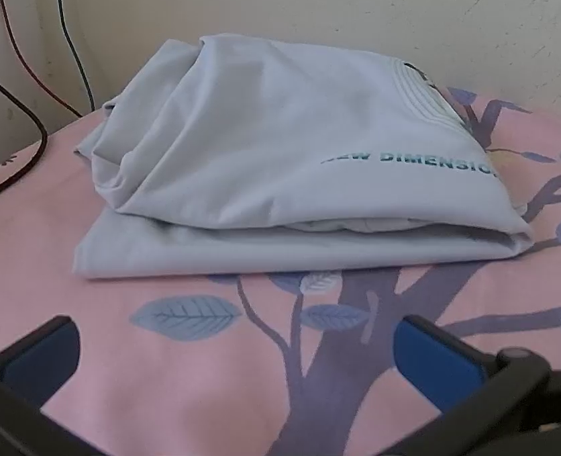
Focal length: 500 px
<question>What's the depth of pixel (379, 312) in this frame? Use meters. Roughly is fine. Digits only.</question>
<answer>0.20</answer>
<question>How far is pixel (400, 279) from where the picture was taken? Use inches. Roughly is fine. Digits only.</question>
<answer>8</answer>
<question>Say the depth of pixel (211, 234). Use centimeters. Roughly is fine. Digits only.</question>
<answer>23</answer>
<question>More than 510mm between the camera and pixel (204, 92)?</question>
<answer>No</answer>
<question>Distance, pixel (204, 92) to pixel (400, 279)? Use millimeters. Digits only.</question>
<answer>137</answer>
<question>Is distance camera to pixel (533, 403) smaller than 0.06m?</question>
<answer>No</answer>
